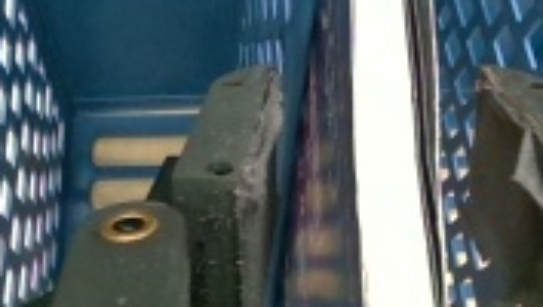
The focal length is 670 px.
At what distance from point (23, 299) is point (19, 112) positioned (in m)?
0.067

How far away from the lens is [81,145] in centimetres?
35.3

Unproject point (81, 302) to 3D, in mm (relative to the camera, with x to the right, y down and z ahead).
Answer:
(-17, 14, 64)

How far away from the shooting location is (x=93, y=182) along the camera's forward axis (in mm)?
349

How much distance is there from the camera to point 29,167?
258 mm

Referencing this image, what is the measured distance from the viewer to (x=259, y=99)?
95 mm

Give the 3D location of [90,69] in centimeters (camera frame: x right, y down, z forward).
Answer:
(-8.7, -4.1, 32.8)

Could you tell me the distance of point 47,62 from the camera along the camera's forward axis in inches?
11.53

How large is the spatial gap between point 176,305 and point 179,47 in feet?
0.875

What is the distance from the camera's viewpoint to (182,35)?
309mm

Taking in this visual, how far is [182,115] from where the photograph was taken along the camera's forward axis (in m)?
0.367

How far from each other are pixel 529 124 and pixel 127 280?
0.179 feet

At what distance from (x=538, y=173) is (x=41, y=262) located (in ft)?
0.783

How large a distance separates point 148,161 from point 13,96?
127mm

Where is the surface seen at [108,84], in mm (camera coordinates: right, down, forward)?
(-82, -36, 343)

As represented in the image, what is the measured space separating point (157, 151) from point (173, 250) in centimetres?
29.2

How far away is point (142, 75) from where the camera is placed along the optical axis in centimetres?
33.8

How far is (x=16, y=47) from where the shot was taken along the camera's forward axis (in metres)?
0.240
